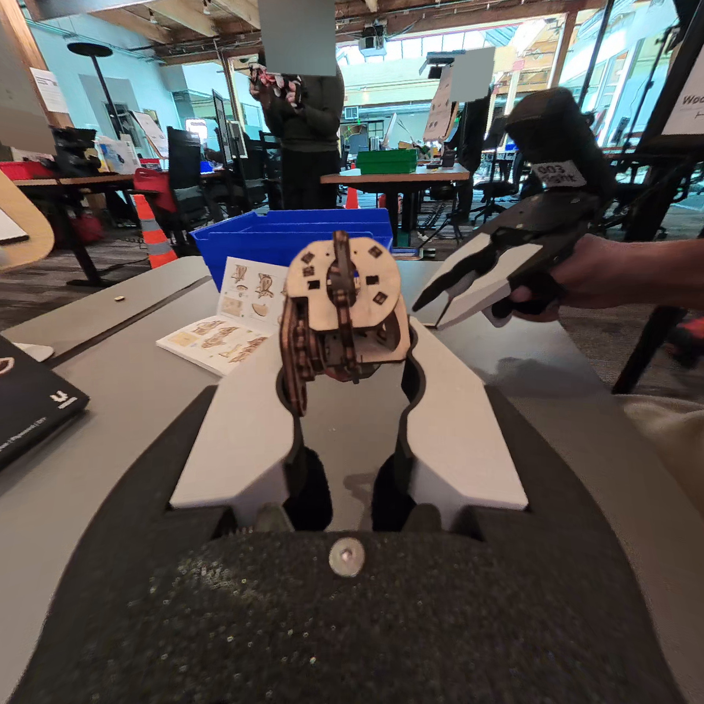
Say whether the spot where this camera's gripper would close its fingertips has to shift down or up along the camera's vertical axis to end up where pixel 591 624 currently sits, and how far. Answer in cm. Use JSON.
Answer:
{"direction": "down", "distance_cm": 5.6}

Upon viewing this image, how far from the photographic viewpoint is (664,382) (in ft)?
4.038

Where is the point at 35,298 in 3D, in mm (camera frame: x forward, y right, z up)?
(2248, -2413, 406)

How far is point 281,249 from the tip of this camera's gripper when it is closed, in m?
0.330

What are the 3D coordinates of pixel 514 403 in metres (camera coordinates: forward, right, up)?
(0.261, 0.144, -0.045)

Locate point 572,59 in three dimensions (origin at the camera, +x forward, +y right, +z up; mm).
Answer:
(4660, 3480, 4613)

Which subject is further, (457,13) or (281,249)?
(457,13)

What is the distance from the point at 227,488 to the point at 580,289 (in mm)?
323

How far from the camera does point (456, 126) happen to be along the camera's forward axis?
8.311 ft

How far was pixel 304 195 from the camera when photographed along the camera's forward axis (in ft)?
5.616

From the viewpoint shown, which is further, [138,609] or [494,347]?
[494,347]

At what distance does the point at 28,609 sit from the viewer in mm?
152

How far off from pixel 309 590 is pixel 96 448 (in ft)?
0.923

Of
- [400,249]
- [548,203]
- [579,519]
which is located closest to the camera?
[579,519]

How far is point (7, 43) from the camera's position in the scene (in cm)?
398.3

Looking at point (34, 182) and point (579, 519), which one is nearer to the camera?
point (579, 519)

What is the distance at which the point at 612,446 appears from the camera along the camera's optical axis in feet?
0.717

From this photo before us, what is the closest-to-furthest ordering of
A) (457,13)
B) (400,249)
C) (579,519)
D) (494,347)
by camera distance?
(579,519), (494,347), (400,249), (457,13)

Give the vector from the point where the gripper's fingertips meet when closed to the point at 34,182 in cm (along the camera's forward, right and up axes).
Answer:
(180.4, -210.5, 111.2)

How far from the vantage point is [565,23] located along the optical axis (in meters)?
4.520

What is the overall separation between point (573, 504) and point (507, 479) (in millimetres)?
13

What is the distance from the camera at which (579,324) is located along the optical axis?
5.446 feet

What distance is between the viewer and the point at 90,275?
2368 mm

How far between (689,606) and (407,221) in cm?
268.6

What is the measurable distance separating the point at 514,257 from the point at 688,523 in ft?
0.662

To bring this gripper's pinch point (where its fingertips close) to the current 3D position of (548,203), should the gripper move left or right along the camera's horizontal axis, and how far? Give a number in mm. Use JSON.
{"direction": "right", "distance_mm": 172}
